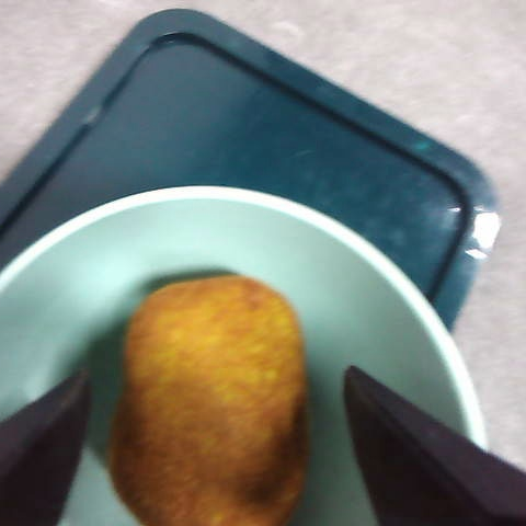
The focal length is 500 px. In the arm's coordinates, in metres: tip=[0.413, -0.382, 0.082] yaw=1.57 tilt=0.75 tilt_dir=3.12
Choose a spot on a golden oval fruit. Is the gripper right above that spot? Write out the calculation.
Golden oval fruit: pixel (213, 416)
Spot straight below the gripper: (222, 383)
Gap right in the picture: about -0.002 m
Gap up in the picture: about -0.008 m
Picture right, in the arm's axes = (cos(yaw), sin(yaw)) = (cos(1.57), sin(1.57)) = (0.001, 1.000)
Picture up, in the arm's axes = (-sin(yaw), cos(yaw)) = (-1.000, 0.001)
Move = gap right * picture right + gap up * picture up = -0.002 * (0.001, 1.000) + (-0.008) * (-1.000, 0.001) = (0.008, -0.002) m
New position = tip + move = (0.413, -0.382) + (0.008, -0.002) = (0.421, -0.384) m
Length of the move = sqrt(0.008^2 + (-0.002)^2) = 0.008 m
Lined up (within 0.02 m)? 0.008 < 0.02, so yes
